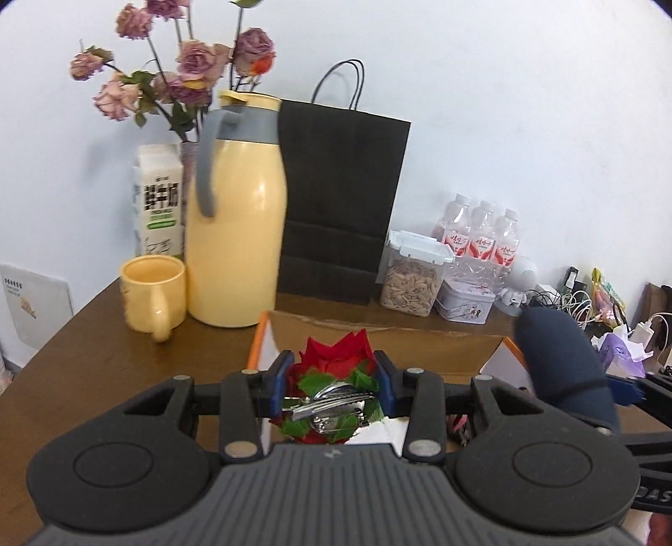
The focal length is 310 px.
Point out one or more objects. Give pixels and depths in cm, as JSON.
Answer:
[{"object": "rose clip", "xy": [334, 393], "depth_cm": 12.3}]

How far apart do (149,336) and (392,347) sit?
0.317 metres

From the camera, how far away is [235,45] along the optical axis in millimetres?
325

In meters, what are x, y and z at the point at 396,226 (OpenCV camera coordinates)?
(0.128, -0.111, 0.630)

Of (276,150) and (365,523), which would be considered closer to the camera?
(365,523)

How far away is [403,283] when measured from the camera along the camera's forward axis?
53.7 cm

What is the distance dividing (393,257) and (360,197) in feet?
0.376

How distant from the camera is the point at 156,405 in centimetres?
8.0

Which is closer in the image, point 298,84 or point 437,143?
point 298,84

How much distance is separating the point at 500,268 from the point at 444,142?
29.1cm

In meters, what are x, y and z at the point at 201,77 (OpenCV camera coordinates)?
(-0.177, -0.271, 0.328)

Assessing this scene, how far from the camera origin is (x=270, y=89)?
51.1 centimetres

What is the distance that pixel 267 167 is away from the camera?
0.365m

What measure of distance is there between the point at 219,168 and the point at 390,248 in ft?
0.998

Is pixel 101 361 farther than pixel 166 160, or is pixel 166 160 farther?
pixel 166 160

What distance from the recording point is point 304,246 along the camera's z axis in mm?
527

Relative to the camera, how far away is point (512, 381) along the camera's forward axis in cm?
34.5

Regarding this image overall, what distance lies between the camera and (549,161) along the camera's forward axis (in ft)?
1.855
